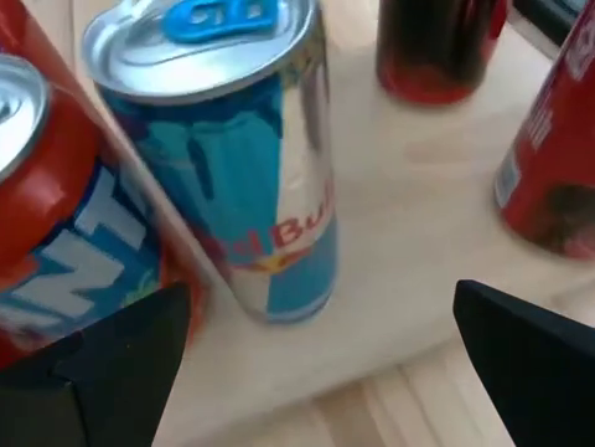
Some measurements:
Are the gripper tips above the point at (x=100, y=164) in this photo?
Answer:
No.
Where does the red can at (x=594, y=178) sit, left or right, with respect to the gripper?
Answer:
Right, as far as I can tell.
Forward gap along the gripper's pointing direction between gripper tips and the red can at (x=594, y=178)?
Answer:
Looks like 4.0 cm.
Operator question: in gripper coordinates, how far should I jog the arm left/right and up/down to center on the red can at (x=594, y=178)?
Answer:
Move the gripper 9.6 cm to the right and 2.3 cm up.
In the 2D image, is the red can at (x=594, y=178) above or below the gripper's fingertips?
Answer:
The red can at (x=594, y=178) appears above the gripper's fingertips in the 2D image.
